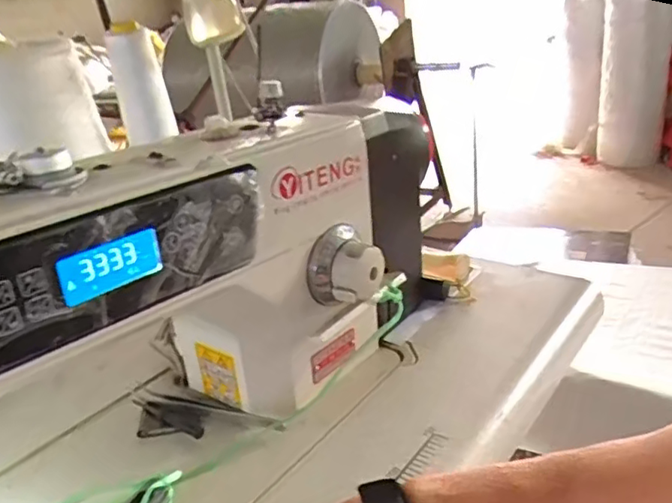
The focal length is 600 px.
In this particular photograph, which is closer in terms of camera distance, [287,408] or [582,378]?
[287,408]

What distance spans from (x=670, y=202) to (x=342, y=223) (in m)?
1.556

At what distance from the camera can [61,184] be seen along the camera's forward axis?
31.8 cm

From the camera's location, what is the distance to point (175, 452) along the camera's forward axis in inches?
17.44

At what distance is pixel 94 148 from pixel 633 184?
1.444 m

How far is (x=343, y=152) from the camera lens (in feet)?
1.487

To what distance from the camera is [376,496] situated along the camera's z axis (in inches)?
11.87

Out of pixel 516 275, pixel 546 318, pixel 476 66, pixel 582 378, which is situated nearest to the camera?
pixel 546 318

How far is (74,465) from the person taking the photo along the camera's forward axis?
0.438 m

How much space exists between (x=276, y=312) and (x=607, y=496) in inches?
9.44

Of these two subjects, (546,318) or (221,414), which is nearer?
(221,414)

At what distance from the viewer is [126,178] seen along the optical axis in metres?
0.341

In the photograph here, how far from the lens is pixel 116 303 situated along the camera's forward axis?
0.327m

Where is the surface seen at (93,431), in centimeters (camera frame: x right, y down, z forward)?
(-18.6, 13.8, 45.8)

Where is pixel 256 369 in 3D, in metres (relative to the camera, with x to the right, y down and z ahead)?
(-0.058, 0.086, 0.437)

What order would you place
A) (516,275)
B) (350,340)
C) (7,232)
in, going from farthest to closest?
(516,275), (350,340), (7,232)

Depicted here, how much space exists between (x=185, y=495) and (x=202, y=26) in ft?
1.580

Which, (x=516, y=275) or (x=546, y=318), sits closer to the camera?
(x=546, y=318)

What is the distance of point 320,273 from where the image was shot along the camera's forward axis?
44.7 cm

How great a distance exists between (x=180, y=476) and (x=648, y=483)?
0.288 m

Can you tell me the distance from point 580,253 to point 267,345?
1.217 meters

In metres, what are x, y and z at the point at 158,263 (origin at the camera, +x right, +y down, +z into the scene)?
(-0.102, 0.007, 0.344)

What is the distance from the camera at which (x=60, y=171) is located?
32.3cm
